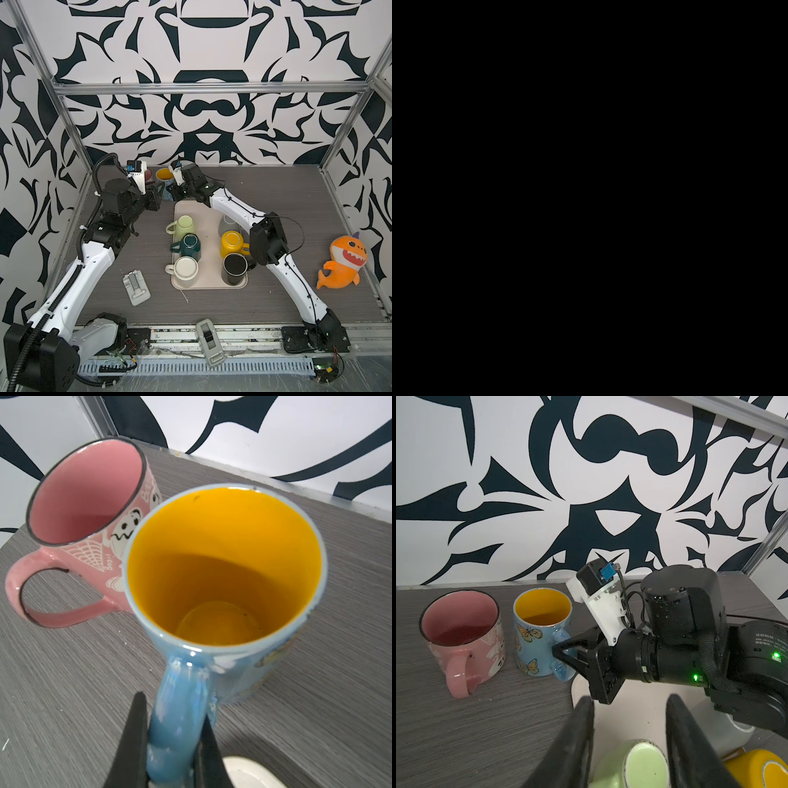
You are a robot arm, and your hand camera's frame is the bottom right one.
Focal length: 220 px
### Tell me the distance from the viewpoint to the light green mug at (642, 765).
25 cm

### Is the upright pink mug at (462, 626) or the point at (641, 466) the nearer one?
the upright pink mug at (462, 626)

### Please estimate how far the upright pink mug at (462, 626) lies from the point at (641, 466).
43 cm

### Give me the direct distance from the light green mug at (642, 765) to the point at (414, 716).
32 cm

